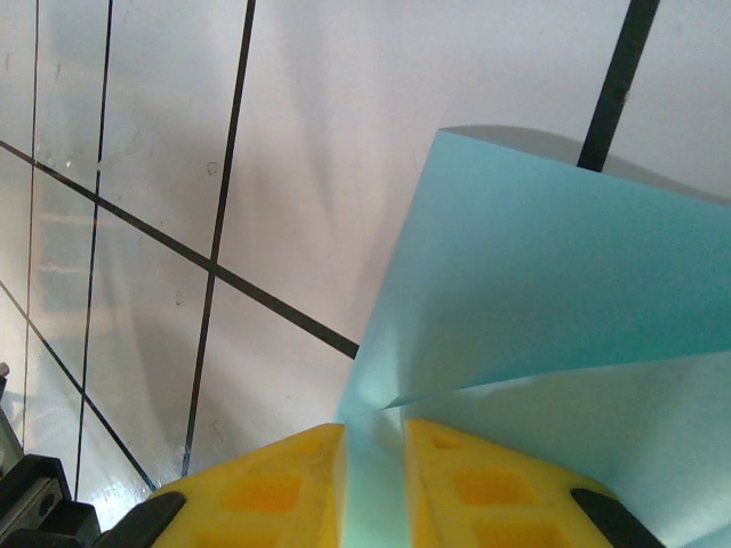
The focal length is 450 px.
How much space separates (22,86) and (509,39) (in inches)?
12.06

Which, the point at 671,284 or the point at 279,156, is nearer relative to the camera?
the point at 671,284

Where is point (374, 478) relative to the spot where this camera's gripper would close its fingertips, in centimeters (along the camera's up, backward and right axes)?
(-1.1, -0.8, 0.0)

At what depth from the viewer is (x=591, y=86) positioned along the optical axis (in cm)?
7.0

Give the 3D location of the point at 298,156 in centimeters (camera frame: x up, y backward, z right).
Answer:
(3.1, -11.5, -1.7)

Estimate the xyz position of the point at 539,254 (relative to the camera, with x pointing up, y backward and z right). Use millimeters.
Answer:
(4, -75, 29)

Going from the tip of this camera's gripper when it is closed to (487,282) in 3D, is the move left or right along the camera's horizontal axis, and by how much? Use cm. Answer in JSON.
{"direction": "right", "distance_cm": 2.0}

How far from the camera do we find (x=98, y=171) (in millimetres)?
199

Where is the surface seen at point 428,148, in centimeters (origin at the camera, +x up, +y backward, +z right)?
(2.6, -9.0, 1.3)

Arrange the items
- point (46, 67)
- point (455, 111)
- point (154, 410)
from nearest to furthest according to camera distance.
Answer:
point (455, 111)
point (154, 410)
point (46, 67)

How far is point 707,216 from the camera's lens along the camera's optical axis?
0.06 m

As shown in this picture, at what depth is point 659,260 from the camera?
64 mm

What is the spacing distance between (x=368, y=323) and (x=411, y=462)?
3.2 cm

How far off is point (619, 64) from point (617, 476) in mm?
63

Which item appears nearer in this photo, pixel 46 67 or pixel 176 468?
pixel 176 468

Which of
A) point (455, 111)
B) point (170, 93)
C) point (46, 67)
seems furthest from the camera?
point (46, 67)

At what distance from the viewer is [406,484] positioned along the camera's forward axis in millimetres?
95

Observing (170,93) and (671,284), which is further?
(170,93)

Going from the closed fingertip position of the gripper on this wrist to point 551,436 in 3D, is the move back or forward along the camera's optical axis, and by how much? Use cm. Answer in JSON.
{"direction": "back", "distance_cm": 1.7}

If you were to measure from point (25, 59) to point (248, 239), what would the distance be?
0.780ft

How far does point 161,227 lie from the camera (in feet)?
0.54

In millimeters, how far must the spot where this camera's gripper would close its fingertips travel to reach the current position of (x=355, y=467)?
16

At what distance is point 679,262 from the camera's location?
0.206 feet

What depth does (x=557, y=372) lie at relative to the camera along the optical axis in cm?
7.4

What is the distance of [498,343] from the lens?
0.264ft

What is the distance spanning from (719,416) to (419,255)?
0.05m

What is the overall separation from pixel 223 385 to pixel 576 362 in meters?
0.11
